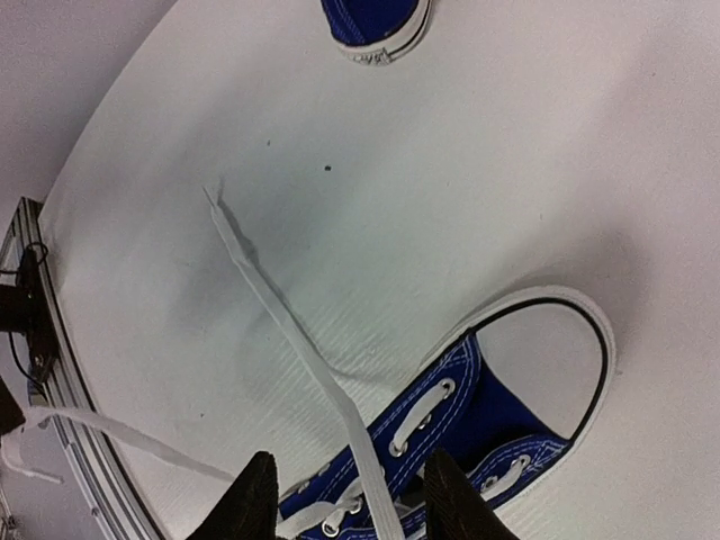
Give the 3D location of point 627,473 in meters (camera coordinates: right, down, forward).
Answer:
(0.150, 0.110, 0.155)

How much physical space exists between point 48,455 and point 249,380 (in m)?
0.390

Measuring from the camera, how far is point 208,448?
0.266 meters

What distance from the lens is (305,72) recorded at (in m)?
0.281

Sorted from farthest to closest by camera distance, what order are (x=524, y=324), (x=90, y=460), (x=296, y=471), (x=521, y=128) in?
(x=90, y=460) > (x=296, y=471) > (x=521, y=128) > (x=524, y=324)

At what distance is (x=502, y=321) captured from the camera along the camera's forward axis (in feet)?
0.538

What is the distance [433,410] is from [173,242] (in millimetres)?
257

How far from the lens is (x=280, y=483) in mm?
237

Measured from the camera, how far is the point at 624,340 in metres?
0.169

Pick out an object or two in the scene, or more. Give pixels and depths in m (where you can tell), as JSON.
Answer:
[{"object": "loose lace", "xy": [281, 326]}, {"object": "shoe", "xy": [501, 422], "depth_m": 0.150}]

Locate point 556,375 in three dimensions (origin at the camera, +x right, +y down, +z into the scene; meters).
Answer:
(0.088, 0.045, 0.147)

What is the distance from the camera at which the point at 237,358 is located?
0.265 metres

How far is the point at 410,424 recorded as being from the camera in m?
0.162

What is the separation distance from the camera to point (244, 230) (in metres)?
0.279

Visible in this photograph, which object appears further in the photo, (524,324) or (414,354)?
(414,354)

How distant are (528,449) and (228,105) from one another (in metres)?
0.335

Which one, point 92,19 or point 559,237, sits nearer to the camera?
point 559,237

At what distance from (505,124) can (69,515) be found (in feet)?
2.070
